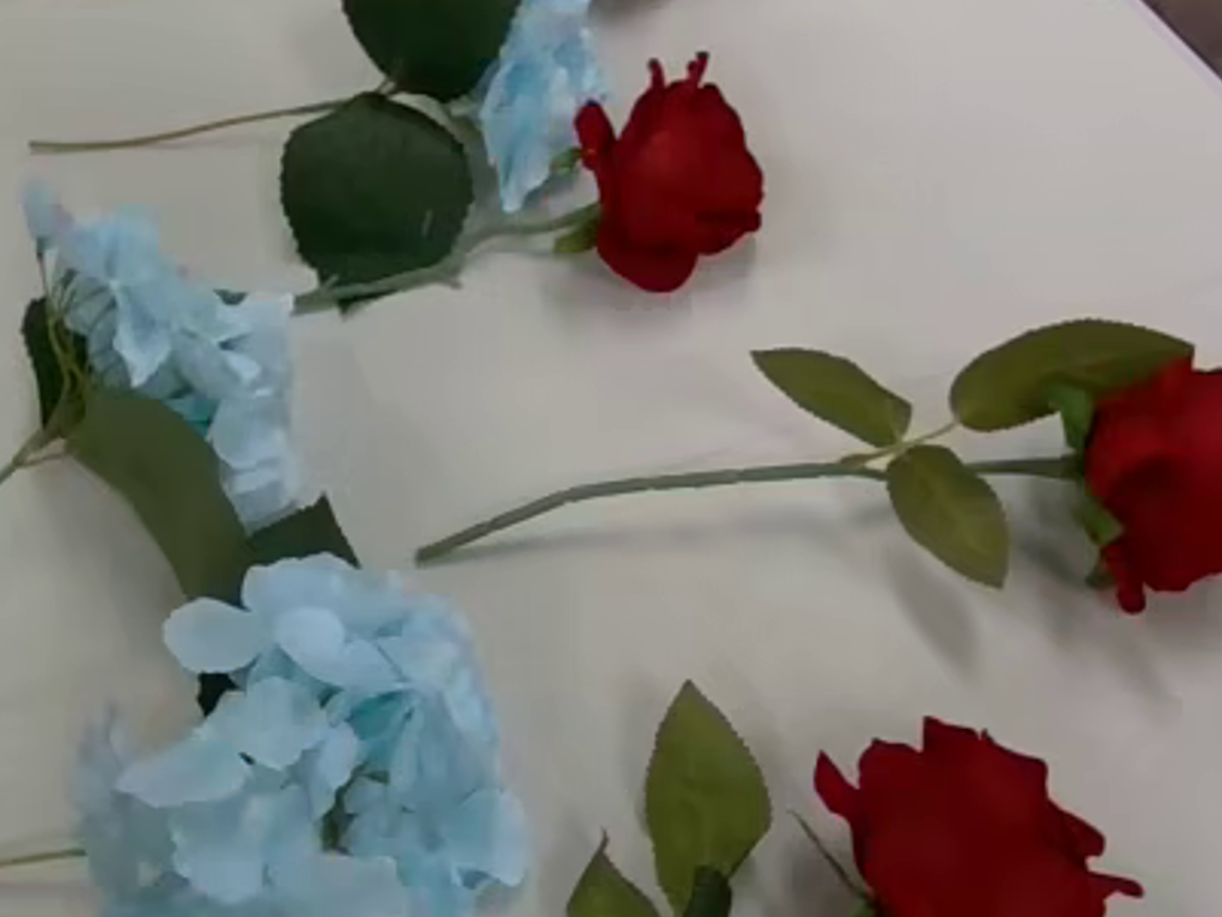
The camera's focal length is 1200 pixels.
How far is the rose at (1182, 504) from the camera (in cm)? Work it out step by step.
Physical size ~ 7.5 cm
Edge pixels: (1182, 361), (1182, 589)
Apparent size = 589 - 361 = 228 px
Depth = focal length * physical size / apparent size = 1200 * 7.5 / 228 = 39.5 cm
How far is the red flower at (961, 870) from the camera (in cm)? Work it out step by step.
Physical size ~ 5.9 cm
Edge pixels: (882, 910), (1070, 815)
Apparent size = sqrt((1070 - 882)**2 + (910 - 815)**2) = 211 px
Depth = focal length * physical size / apparent size = 1200 * 5.9 / 211 = 33.6 cm
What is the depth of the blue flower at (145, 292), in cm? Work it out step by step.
Physical size ~ 13.6 cm
Edge pixels: (37, 186), (287, 431)
Apparent size = sqrt((287 - 37)**2 + (431 - 186)**2) = 350 px
Depth = focal length * physical size / apparent size = 1200 * 13.6 / 350 = 46.6 cm
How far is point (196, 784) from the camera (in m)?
0.324
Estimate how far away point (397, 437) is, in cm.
50.6
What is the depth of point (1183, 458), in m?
0.379
